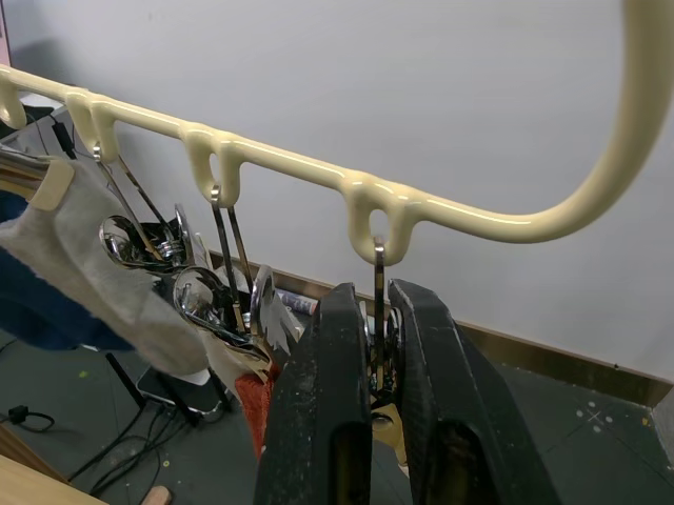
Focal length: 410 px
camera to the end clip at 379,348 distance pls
Roughly 3.4 in.
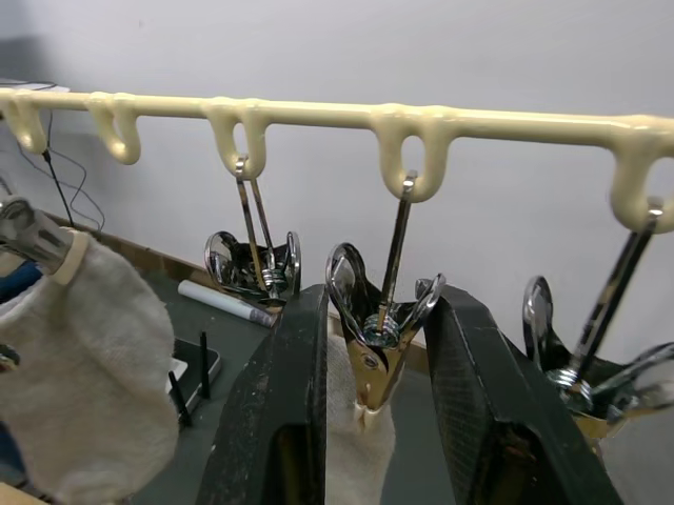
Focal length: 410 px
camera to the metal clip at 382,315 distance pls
Roughly 3.8 in.
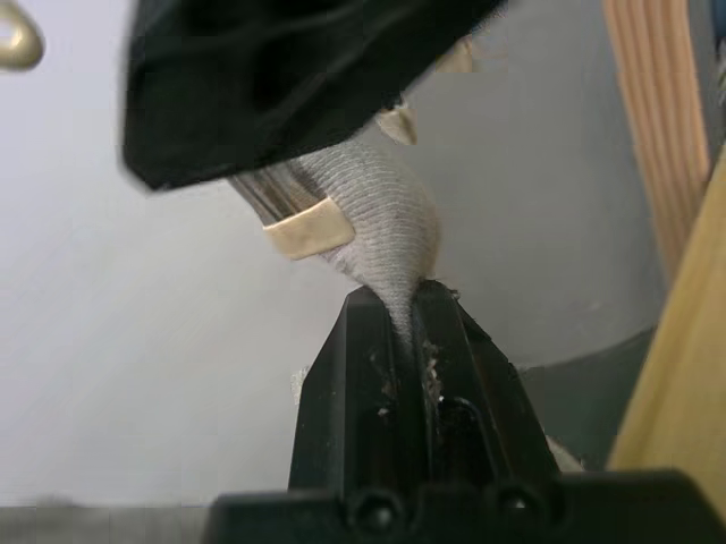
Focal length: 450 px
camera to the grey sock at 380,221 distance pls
Roughly 3.7 in.
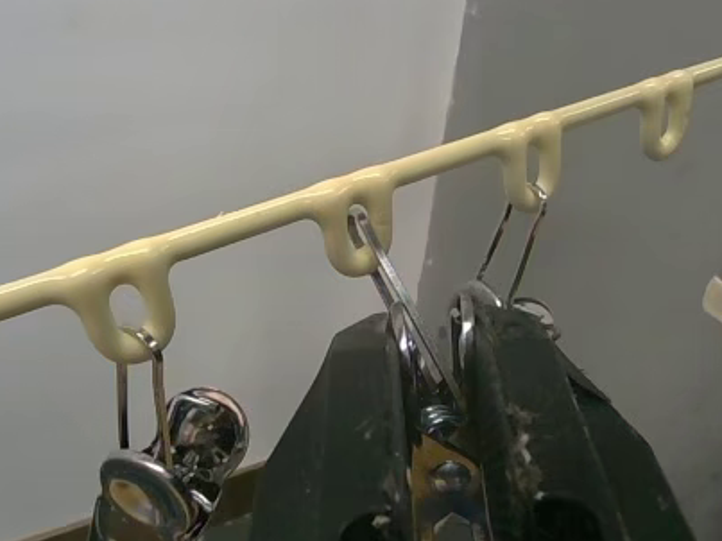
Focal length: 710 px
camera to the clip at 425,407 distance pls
Roughly 3.8 in.
